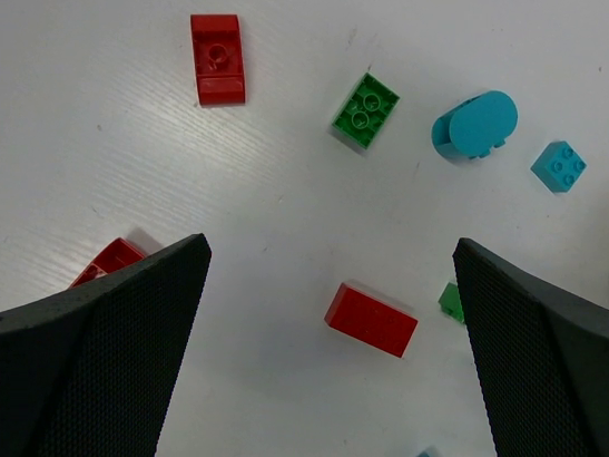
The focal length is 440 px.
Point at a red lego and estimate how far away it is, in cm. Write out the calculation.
Pixel: (356, 314)
Opposite edges: (332, 302), (409, 341)
Span in pixels = √((409 − 332)² + (341 − 302)²) = 86 px
Physical span ≈ 6.6 cm
Depth = focal length × physical span ÷ span in pixels = 440 × 6.6 ÷ 86 = 33.8 cm
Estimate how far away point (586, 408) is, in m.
0.068
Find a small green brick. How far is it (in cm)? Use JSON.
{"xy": [451, 305], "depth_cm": 33.8}
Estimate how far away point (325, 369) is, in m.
0.330
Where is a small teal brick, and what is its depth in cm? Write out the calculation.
Pixel: (560, 166)
Opposite edges: (543, 151), (574, 182)
Span in pixels = √((574 − 543)² + (182 − 151)²) = 44 px
Physical span ≈ 3.6 cm
Depth = focal length × physical span ÷ span in pixels = 440 × 3.6 ÷ 44 = 36.0 cm
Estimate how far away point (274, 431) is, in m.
0.320
